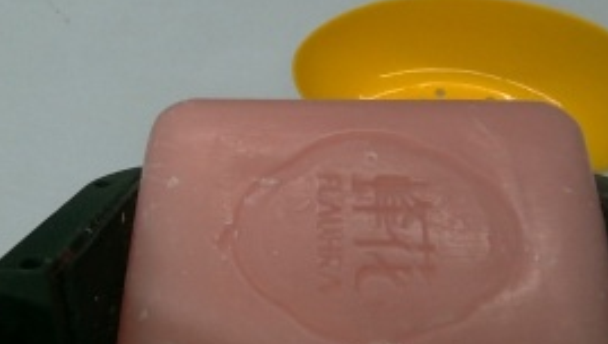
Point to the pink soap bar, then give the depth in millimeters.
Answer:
(374, 268), 72 millimeters

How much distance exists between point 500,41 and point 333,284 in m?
0.150

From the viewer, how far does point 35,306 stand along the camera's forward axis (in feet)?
0.209

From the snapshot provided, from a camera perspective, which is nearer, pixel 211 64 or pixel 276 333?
pixel 276 333

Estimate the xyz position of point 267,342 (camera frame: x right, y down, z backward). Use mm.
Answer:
(-5, 24, -69)

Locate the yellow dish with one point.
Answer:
(559, 64)

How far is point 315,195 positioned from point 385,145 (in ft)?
0.047

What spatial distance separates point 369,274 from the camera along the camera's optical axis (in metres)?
0.072

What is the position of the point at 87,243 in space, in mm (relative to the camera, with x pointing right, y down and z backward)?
(-31, 10, -70)

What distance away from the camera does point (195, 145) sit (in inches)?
3.20

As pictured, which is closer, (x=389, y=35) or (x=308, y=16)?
(x=389, y=35)

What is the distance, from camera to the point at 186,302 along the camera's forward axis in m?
0.072

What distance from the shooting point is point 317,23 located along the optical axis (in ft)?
0.885

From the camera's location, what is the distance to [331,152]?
0.079 metres

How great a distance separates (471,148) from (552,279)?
0.077 ft

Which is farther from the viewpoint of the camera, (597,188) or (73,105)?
(73,105)

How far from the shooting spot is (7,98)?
11.58 inches

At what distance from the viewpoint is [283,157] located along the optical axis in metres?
0.080
